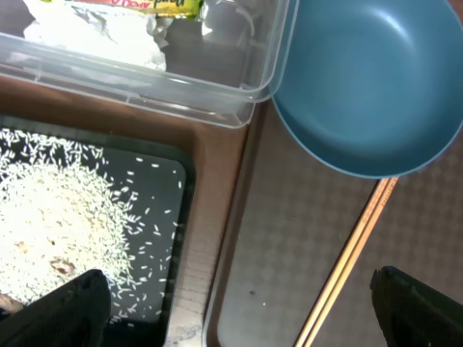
left or right to line up w/ the blue round plate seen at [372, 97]? Right.
How far should I advance the hand so its fingertips are level with the blue round plate? A rough figure will do. 27 cm.
